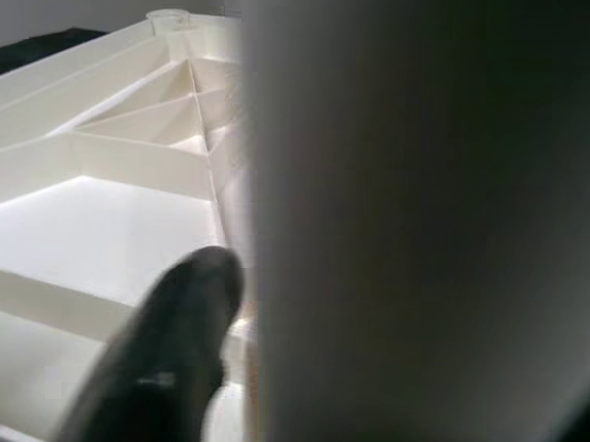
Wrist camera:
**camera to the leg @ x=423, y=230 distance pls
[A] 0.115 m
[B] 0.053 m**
B

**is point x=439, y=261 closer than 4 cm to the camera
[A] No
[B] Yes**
A

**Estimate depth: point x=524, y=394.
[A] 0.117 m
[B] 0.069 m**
B

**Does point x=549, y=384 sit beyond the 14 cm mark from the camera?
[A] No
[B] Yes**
A

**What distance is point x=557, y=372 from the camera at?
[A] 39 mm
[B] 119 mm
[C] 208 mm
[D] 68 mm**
D

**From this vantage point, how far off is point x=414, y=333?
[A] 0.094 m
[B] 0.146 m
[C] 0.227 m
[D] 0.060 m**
D

